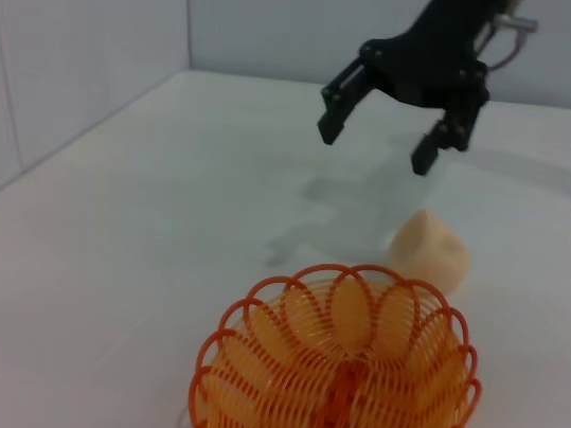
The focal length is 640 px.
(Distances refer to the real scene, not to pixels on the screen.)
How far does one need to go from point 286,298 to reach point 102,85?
429mm

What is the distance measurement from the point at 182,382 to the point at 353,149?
0.379 m

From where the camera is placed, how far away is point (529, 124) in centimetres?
77.5

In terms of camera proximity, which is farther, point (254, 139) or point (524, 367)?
point (254, 139)

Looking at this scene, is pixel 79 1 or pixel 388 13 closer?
pixel 79 1

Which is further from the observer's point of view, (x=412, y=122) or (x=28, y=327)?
(x=412, y=122)

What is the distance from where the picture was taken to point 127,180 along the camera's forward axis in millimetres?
599

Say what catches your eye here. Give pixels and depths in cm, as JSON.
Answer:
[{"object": "basket", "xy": [339, 389], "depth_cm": 33.6}, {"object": "pastry", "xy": [430, 249], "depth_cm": 42.8}]

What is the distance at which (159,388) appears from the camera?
367mm

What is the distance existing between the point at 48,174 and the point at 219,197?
16.5cm

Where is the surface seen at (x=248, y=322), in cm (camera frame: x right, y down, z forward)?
(-2.0, 5.8, 34.5)

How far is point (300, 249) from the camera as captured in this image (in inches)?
19.83

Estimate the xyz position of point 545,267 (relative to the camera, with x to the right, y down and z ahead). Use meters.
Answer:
(0.198, 0.041, 0.497)

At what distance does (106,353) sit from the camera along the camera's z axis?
0.392 meters

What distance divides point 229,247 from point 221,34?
46.7 centimetres

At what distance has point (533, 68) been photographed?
0.813m

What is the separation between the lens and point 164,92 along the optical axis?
2.694ft

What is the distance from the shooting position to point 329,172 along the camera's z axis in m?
0.634
